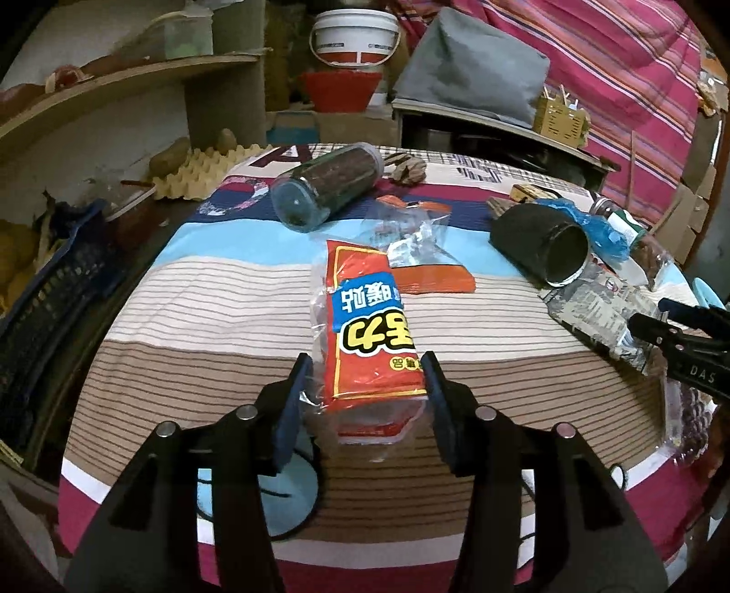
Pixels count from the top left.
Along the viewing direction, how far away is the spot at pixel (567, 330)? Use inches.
6.8 inches
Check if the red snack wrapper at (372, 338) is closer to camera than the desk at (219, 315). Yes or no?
Yes
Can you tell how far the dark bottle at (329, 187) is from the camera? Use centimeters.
23.4 centimeters
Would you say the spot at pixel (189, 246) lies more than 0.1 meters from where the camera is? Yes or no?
Yes
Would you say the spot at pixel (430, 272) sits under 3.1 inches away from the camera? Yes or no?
No
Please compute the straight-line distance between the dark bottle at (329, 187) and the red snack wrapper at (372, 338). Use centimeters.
16.5 centimeters
